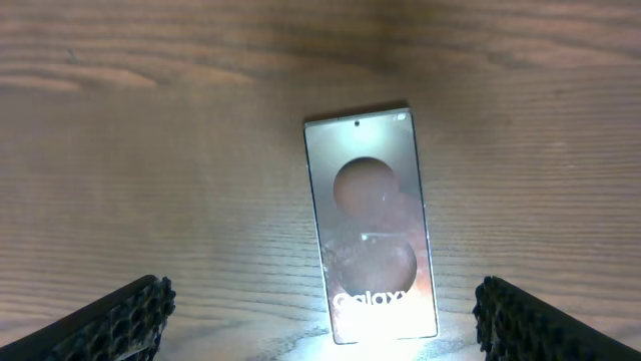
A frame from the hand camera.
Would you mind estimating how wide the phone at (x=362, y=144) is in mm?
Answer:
75 mm or so.
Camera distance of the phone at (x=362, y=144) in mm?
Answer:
Looks like 224 mm.
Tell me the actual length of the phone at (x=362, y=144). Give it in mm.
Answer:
My estimate is 161 mm.
